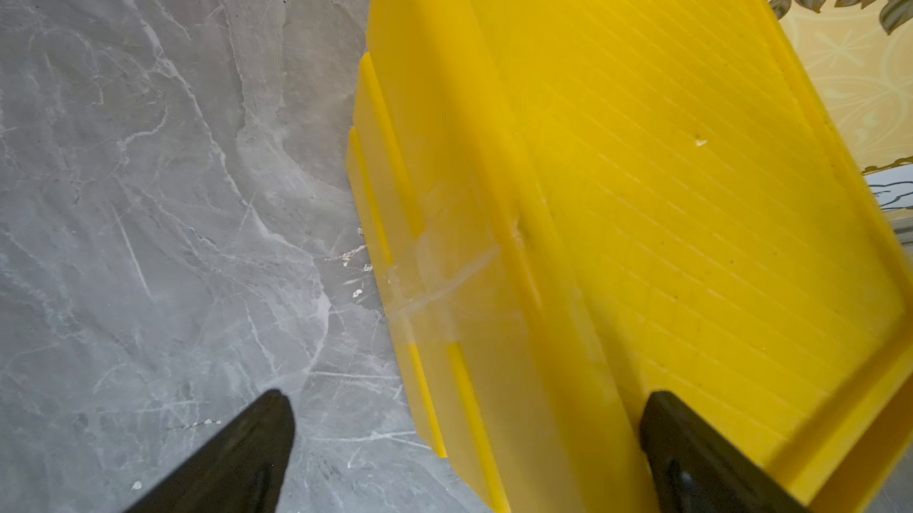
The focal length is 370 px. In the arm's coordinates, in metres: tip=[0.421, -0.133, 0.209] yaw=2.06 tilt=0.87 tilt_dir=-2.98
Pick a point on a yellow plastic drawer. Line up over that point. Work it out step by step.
Yellow plastic drawer: at (629, 232)
Spot straight below the gripper: (363, 366)
Error right in the picture: about 0.050 m
Error up in the picture: about 0.046 m
Picture right, in the arm's axes = (cos(yaw), sin(yaw)) = (cos(2.06), sin(2.06)) = (-0.470, 0.883)
Picture up, in the arm's axes = (-sin(yaw), cos(yaw)) = (-0.883, -0.470)
Move = error right * picture right + error up * picture up = 0.050 * (-0.470, 0.883) + 0.046 * (-0.883, -0.470) = (-0.064, 0.023) m
Target = tip + move = (0.421, -0.133) + (-0.064, 0.023) = (0.357, -0.110) m
Distance to move = sqrt((-0.064)^2 + 0.023^2) = 0.068 m
Lined up before moving (within 0.02 m)? 0.068 >= 0.02, so no
